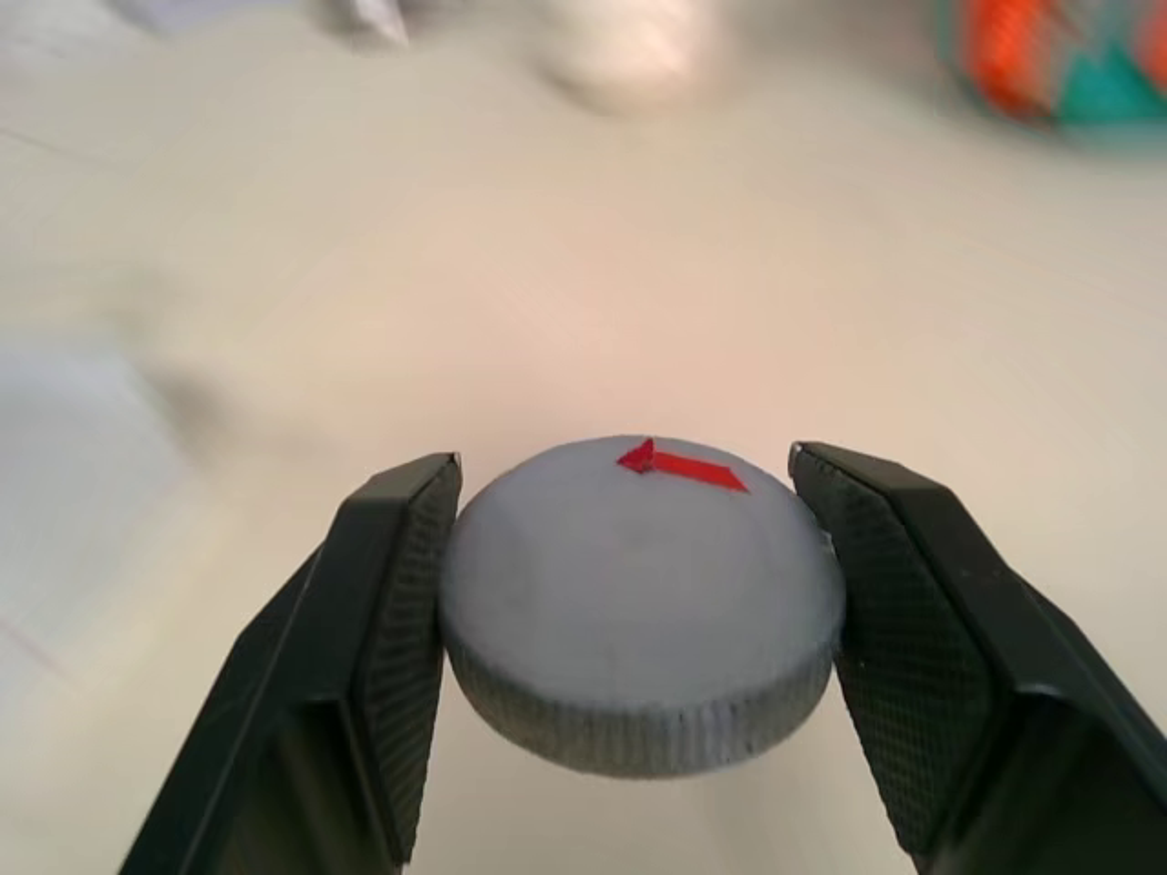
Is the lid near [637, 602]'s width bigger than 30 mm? Yep
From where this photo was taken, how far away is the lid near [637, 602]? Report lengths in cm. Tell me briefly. From where the picture was taken, the lid near [637, 602] is about 7 cm away.
